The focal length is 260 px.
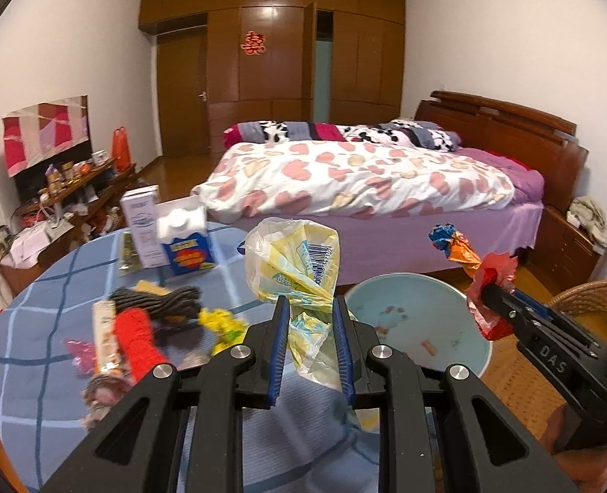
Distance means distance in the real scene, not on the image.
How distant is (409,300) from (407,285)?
0.111 ft

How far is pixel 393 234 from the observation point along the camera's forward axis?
0.93 meters

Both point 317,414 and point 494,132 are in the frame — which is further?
point 494,132

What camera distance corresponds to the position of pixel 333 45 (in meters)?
2.57

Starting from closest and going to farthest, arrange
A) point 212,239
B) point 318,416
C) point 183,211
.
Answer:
point 318,416, point 183,211, point 212,239

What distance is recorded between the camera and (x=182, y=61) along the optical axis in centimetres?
270.6

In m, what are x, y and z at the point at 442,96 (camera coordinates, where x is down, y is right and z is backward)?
(-1.618, 1.494, -2.126)

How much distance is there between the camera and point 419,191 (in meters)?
0.87

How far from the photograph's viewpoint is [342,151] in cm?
119.2

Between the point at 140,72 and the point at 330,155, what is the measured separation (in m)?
3.30

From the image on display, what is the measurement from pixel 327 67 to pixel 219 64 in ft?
4.68

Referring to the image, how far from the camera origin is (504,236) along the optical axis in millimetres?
1095

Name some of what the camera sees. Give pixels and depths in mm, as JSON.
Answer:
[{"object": "pale blue bin", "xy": [421, 314], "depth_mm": 403}, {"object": "yellow plastic bag", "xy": [293, 258], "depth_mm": 149}]

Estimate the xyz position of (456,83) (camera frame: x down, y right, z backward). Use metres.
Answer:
(-1.771, 1.660, -1.994)

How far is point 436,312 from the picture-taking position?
0.38 metres

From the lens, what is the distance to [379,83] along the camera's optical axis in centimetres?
294.9

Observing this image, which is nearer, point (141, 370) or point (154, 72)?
point (141, 370)

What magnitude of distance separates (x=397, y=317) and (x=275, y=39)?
133.02 inches
